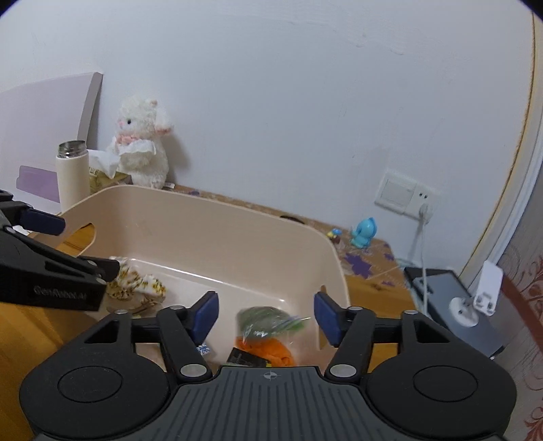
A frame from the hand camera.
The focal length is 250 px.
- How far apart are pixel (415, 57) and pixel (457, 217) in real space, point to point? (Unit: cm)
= 43.4
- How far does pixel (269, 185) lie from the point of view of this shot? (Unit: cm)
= 59.2
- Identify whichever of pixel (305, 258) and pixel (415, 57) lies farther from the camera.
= pixel (415, 57)
